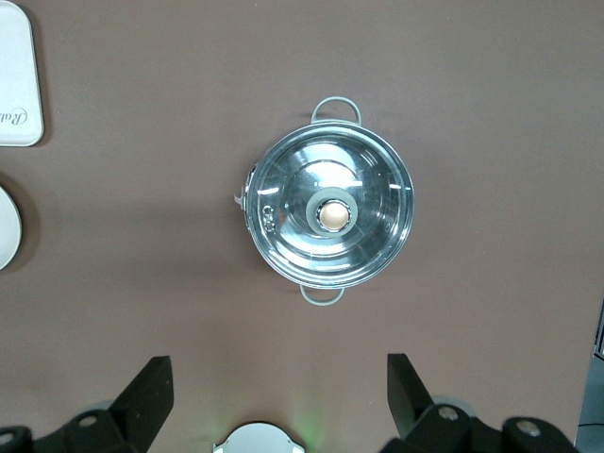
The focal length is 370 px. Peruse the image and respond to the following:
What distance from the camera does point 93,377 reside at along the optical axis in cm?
71.0

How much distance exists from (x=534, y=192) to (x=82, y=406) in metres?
0.96

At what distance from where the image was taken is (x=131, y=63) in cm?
59.7

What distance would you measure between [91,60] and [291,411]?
737mm

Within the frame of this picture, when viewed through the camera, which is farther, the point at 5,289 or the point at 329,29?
the point at 5,289

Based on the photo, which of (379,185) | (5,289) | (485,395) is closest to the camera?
(379,185)

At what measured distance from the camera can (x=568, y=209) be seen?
0.67 meters

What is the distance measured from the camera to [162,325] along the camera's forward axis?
2.267ft

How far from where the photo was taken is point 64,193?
636 mm

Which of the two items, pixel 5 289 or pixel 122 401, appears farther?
pixel 5 289

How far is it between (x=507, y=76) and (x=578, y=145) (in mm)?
184

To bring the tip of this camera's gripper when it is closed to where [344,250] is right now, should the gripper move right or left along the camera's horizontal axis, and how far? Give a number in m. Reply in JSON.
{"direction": "right", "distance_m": 0.078}

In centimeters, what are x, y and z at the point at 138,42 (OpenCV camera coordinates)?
(-27.1, -30.2, 59.1)

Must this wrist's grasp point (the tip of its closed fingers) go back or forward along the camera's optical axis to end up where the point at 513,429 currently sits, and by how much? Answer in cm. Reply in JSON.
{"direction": "back", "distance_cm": 6.9}

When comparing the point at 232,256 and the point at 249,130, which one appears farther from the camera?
the point at 232,256

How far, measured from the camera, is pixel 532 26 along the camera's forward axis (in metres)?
0.60

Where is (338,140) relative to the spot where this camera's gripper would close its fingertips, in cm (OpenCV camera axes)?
(6.1, -19.0, 37.7)

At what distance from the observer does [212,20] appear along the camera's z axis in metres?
0.59

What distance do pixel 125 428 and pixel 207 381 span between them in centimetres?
66.6

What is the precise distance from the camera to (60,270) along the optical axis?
0.66 m

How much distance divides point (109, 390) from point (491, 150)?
855 millimetres

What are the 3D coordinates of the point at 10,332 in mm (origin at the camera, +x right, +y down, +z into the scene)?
(-555, 198, 684)

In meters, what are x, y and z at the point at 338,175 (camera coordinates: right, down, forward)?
(0.056, -0.088, 0.609)

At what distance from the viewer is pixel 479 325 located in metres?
0.71

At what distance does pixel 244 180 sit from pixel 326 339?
0.34 metres

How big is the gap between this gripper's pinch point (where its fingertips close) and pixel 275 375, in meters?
0.60

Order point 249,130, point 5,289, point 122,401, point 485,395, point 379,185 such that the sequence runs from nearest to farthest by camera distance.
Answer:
point 122,401, point 379,185, point 249,130, point 5,289, point 485,395
